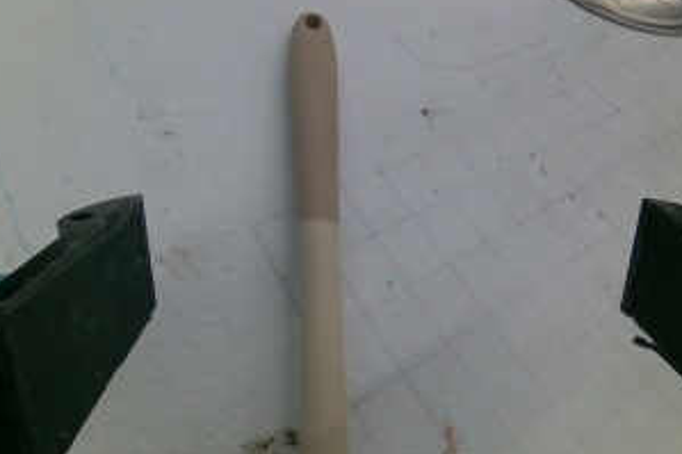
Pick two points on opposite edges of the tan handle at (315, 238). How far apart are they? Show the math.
Real size ≈ 1.4 cm
Edges: (299, 239), (338, 237)
Size in pixels = √((338 - 299)² + (239 - 237)²) = 39 px
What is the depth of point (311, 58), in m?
0.23
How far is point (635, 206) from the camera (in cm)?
22.1
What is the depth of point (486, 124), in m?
0.23
